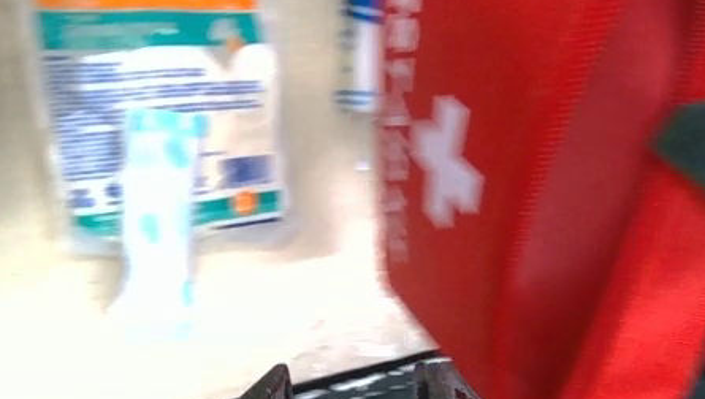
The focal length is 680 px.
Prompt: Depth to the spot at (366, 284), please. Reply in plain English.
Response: The camera sees the spot at (366, 284) at a depth of 322 mm.

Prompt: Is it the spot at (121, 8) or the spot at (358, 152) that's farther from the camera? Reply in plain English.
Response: Of the spot at (121, 8) and the spot at (358, 152), the more distant from the viewpoint is the spot at (358, 152).

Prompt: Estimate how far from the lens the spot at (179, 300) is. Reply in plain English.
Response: The spot at (179, 300) has a depth from the camera of 286 mm.

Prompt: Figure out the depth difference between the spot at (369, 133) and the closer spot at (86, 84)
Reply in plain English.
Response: Behind the spot at (86, 84), at a greater camera distance, sits the spot at (369, 133), by 56 mm.

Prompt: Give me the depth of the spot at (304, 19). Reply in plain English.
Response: The spot at (304, 19) lies at roughly 295 mm from the camera.

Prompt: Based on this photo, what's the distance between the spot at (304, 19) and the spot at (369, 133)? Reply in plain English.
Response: A string stretched from the spot at (304, 19) to the spot at (369, 133) would measure 56 mm.

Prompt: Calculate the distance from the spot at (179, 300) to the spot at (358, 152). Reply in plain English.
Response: The 3D distance between the spot at (179, 300) and the spot at (358, 152) comes to 101 mm.

